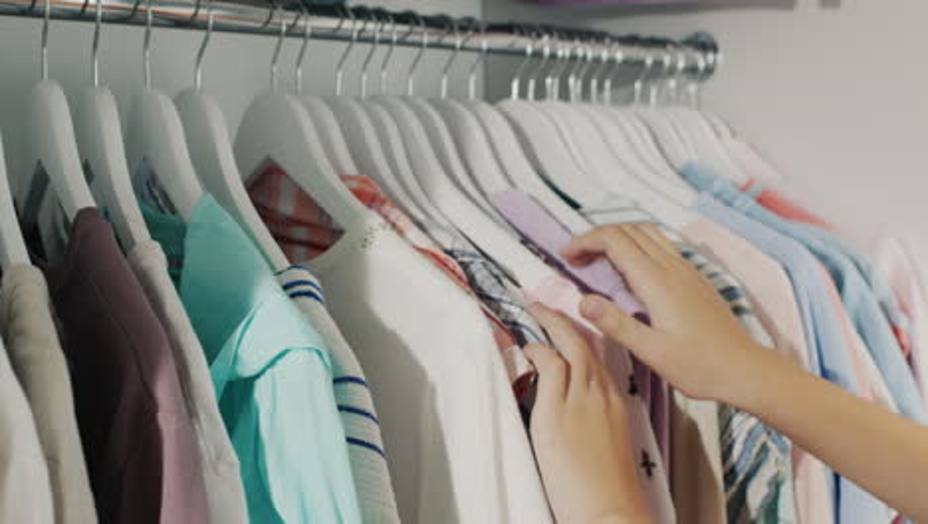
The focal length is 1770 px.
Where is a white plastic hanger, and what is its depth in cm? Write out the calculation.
Position in the image: (461, 203)
Endpoints: (381, 98), (532, 286)
Apparent size = √((532 − 381)² + (286 − 98)²) = 241 px
Actual size ≈ 19.4 cm
Distance from the camera = focal length × actual size ÷ apparent size = 1770 × 19.4 ÷ 241 = 142.5 cm
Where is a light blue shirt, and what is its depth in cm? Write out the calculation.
Position in the image: (859, 262)
Endpoints: (754, 183), (909, 324)
Apparent size = √((909 − 754)² + (324 − 183)²) = 210 px
Actual size ≈ 19.3 cm
Distance from the camera = focal length × actual size ÷ apparent size = 1770 × 19.3 ÷ 210 = 162.7 cm
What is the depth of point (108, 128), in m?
1.269
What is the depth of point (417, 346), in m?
1.267
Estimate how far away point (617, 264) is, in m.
1.393
